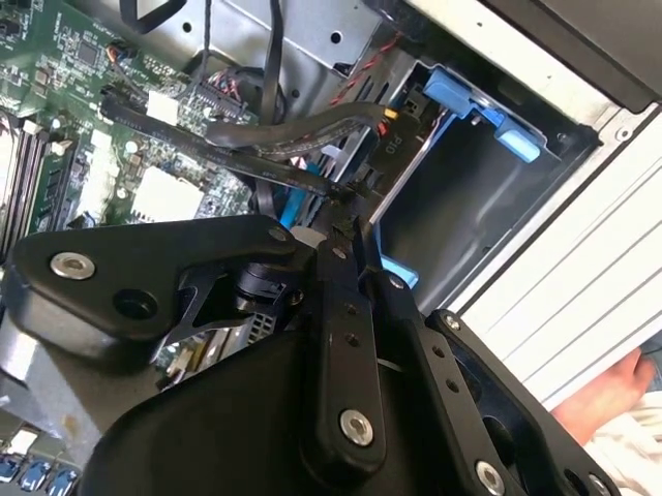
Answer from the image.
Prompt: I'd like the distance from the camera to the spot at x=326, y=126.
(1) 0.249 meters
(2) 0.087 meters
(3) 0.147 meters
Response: (3) 0.147 meters

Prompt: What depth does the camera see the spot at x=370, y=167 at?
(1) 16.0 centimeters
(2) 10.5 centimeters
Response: (1) 16.0 centimeters

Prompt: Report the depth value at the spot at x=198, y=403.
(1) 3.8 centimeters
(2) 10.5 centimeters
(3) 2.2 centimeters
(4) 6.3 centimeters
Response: (4) 6.3 centimeters

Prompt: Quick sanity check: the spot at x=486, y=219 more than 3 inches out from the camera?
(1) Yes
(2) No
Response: (1) Yes

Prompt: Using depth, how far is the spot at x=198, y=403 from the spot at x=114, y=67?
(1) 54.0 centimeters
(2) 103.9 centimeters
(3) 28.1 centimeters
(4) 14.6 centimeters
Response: (3) 28.1 centimeters

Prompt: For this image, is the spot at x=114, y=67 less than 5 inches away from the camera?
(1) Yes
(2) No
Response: (2) No

